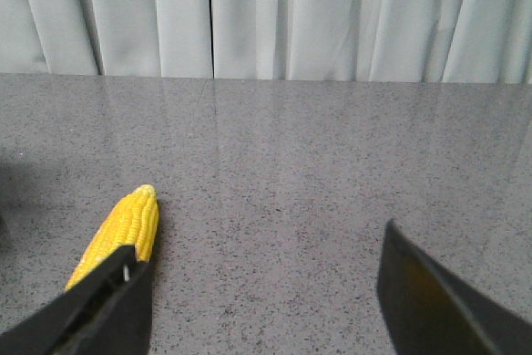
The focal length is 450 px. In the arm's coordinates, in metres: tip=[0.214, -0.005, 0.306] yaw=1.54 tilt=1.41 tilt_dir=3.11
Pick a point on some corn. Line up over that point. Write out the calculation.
Corn: pixel (131, 224)
Where the gripper would land: below the image
Error right in the image ≈ -0.112 m
Error up in the image ≈ 0.211 m
Image right, in the arm's axes = (cos(yaw), sin(yaw)) = (cos(1.54), sin(1.54)) = (0.031, 1.000)
Image up, in the arm's axes = (-sin(yaw), cos(yaw)) = (-1.000, 0.031)
Move = error right × image right + error up × image up = -0.112 × (0.031, 1.000) + 0.211 × (-1.000, 0.031) = (-0.214, -0.105) m
New position = tip + move = (0.214, -0.005) + (-0.214, -0.105) = (0.000, -0.110) m
Length of the move = √((-0.214)² + (-0.105)²) = 0.238 m
Lined up before moving (within 0.02 m)? 0.238 ≥ 0.02, so no
